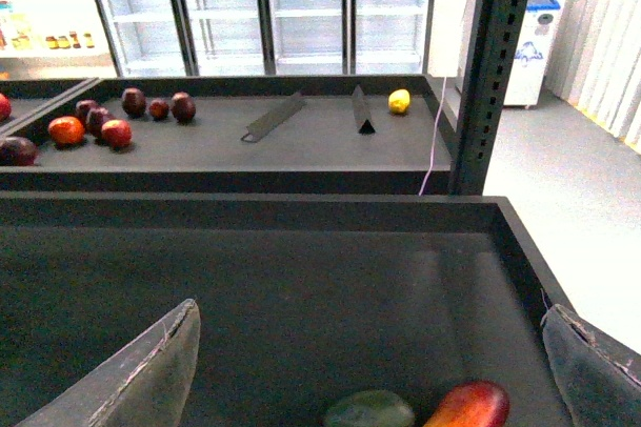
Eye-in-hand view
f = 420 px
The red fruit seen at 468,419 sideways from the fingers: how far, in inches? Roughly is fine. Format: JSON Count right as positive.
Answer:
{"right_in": 5}
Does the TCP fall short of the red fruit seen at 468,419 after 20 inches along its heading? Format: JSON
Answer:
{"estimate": false}
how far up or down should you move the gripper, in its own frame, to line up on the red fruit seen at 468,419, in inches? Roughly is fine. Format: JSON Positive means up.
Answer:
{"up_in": -13}
